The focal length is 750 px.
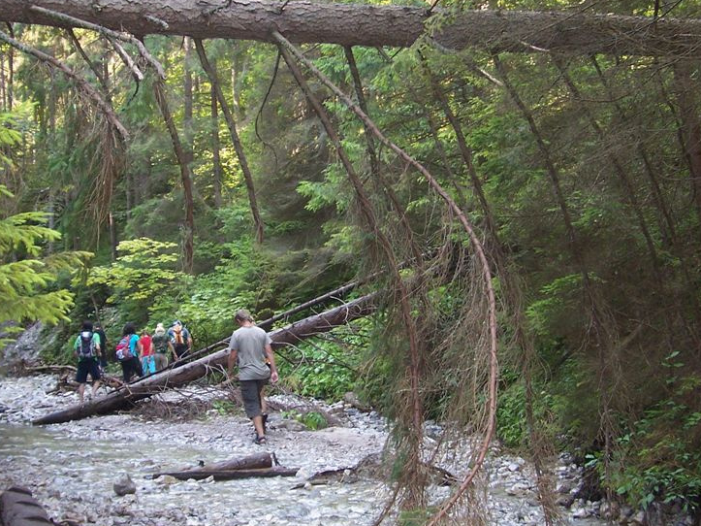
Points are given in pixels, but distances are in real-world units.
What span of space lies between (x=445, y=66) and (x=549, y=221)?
71.3 inches

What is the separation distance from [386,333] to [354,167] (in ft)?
4.19

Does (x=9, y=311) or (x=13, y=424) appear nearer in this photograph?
(x=9, y=311)

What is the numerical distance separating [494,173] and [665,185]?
7.89 feet

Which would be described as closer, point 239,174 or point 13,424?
point 13,424

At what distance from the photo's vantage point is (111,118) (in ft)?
15.1

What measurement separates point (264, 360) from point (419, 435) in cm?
608

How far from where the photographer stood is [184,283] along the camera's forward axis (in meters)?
6.23

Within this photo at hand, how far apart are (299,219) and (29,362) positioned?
37.4 ft

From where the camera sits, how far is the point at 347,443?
1070 cm

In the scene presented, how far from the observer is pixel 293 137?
1486cm

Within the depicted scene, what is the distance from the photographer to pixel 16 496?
19.7 ft

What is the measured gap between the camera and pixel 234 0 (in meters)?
5.38

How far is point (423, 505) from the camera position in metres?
4.47

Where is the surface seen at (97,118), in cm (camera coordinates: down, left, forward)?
(-91, 160, 478)

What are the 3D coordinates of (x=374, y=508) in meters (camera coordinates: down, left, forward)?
(1.96, -0.20, 6.02)

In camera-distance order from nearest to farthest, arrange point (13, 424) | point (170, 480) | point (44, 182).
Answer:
point (44, 182) < point (170, 480) < point (13, 424)

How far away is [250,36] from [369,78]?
5758mm

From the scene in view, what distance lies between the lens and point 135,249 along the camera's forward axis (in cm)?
1790

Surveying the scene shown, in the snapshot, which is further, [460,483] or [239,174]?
[239,174]

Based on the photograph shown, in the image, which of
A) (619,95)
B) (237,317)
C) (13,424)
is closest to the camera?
(619,95)

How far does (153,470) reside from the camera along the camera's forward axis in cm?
914

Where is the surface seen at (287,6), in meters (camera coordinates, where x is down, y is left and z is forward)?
(-1.85, 0.45, 5.40)
